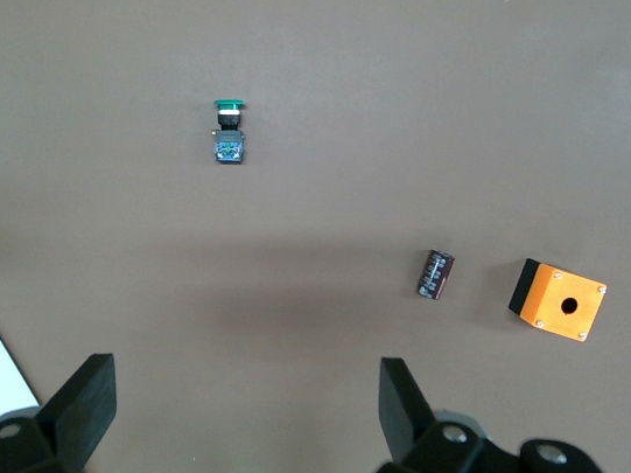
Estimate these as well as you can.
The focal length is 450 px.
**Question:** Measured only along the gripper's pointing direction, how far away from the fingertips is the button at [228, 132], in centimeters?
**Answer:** 42.1 centimeters

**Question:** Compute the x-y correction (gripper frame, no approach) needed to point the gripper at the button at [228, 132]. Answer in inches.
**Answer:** 2.1 inches to the left, then 4.0 inches up

